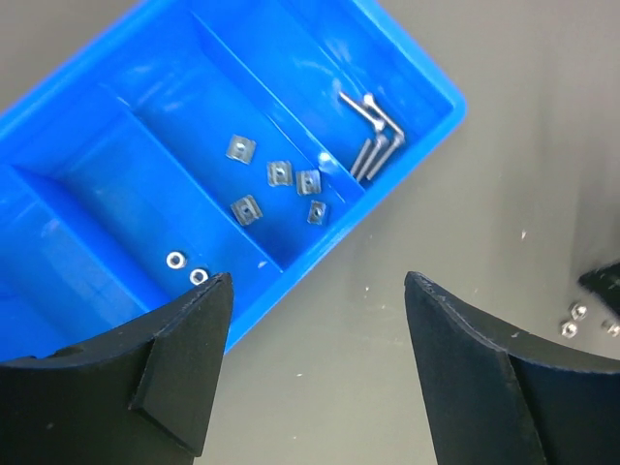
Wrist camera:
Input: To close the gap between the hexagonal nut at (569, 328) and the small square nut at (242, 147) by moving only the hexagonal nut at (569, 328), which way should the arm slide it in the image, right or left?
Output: left
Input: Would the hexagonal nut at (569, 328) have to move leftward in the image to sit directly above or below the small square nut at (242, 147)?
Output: yes
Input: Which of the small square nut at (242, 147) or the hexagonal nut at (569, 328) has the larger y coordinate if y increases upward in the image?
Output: the small square nut
